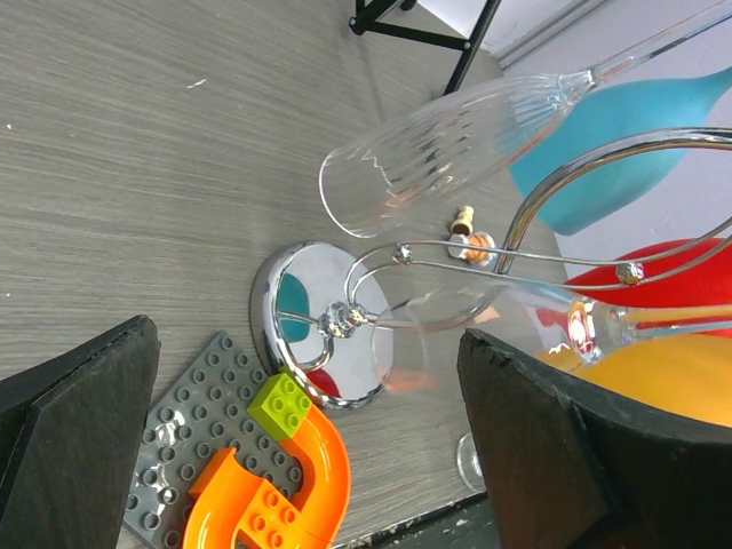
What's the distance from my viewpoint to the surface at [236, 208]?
Approximately 39.1 cm

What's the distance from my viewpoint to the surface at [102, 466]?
Approximately 10.4 cm

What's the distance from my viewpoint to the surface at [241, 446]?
Approximately 30.8 cm

